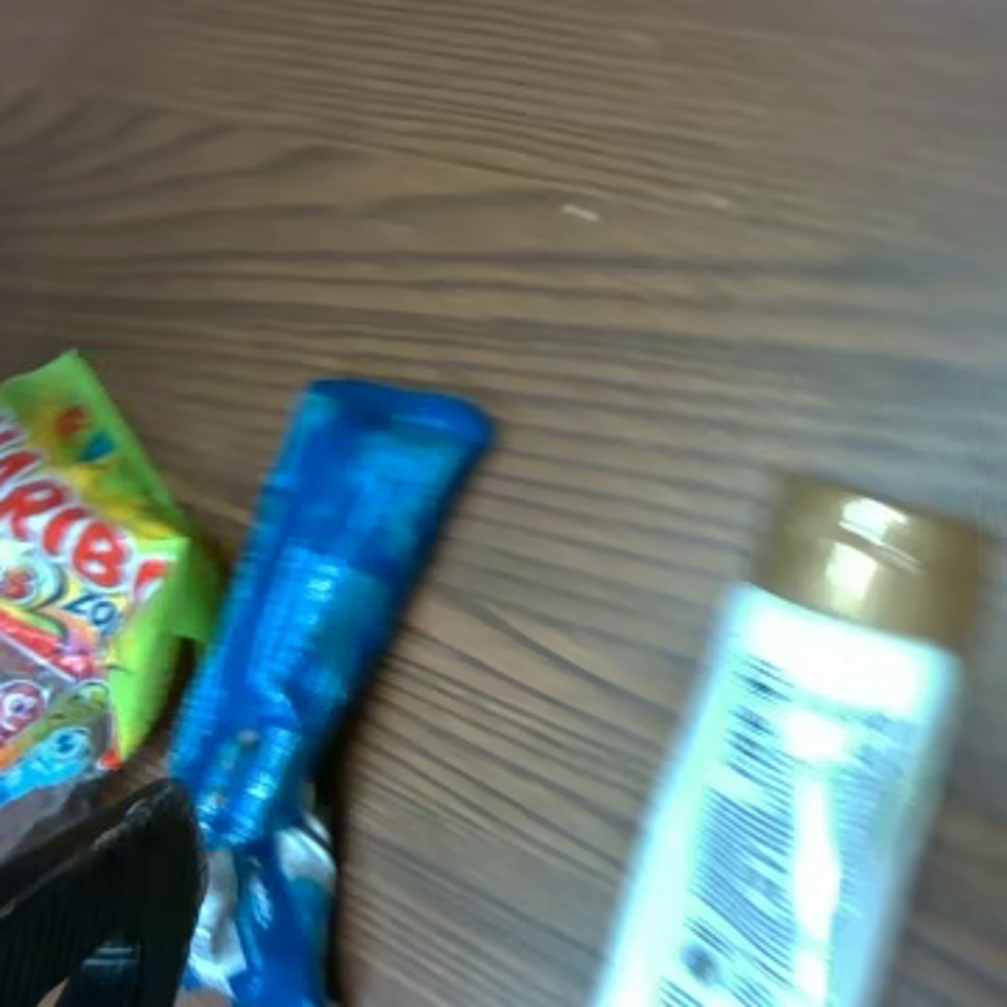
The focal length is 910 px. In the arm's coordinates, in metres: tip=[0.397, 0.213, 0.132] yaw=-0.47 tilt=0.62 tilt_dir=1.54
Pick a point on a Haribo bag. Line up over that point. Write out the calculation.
Haribo bag: pixel (51, 583)
Spot straight below the gripper: (748, 725)
Error right in the image ≈ -0.207 m
Error up in the image ≈ 0.030 m
Image right, in the arm's axes = (cos(yaw), sin(yaw)) = (cos(-0.47), sin(-0.47)) = (0.892, -0.453)
Image up, in the arm's axes = (-sin(yaw), cos(yaw)) = (0.453, 0.892)
Move = error right × image right + error up × image up = -0.207 × (0.892, -0.453) + 0.030 × (0.453, 0.892) = (-0.171, 0.121) m
Goal = tip + move = (0.397, 0.213) + (-0.171, 0.121) = (0.226, 0.334) m
Length of the move = √((-0.171)² + 0.121²) = 0.209 m
Already lined up (within 0.02 m)? 0.209 ≥ 0.02, so no
